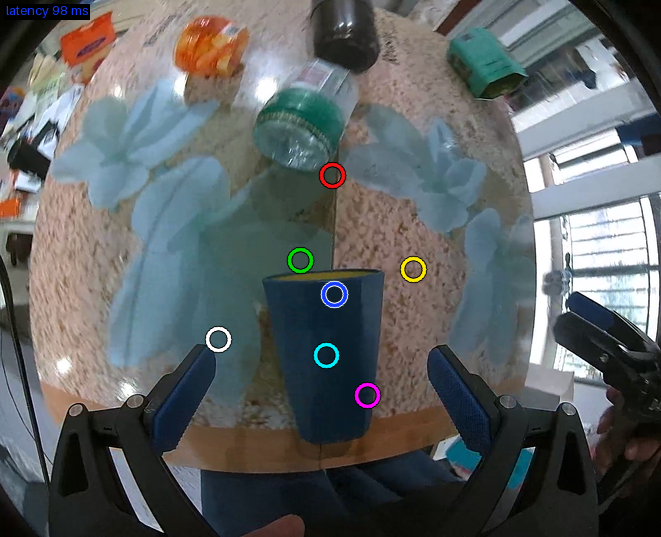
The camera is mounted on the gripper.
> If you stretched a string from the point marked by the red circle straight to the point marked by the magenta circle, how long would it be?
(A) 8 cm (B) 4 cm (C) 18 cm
(C)
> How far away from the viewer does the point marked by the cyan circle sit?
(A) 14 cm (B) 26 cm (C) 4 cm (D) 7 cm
(A)
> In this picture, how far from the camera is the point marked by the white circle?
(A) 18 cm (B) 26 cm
(A)
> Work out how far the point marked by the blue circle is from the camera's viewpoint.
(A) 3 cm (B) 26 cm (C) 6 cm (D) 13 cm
(D)
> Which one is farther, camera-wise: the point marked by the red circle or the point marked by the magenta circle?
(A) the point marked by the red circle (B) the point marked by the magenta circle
(A)
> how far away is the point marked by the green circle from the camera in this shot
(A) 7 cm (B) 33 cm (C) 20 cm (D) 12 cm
(C)
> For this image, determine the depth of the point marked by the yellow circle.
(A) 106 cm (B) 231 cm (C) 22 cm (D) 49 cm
(C)
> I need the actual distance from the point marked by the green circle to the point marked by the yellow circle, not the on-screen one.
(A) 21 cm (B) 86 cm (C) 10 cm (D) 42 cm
(C)
